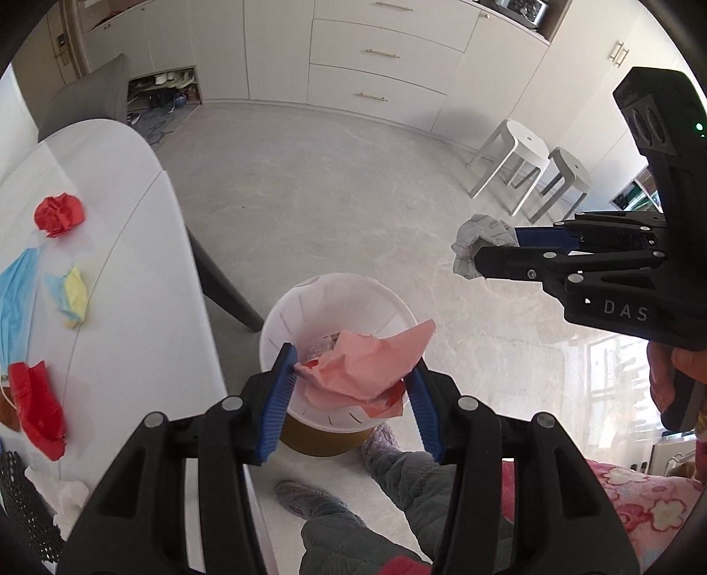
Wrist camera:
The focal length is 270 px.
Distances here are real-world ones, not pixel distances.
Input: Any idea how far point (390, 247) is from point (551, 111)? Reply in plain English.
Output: My estimate is 52.8 in.
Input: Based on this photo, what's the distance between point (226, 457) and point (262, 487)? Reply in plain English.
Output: Looks like 36.3 in.
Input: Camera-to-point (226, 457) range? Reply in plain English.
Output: Point (226, 457) sits about 2.1 in away.
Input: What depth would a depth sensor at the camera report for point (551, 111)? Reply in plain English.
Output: 39.5 in from the camera.
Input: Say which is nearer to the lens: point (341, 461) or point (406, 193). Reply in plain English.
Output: Looks like point (341, 461).
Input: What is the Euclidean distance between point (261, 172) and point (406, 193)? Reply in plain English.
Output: About 28.0 in, straight-line.
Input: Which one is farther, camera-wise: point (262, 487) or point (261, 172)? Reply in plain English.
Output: Point (261, 172), it's more distant.
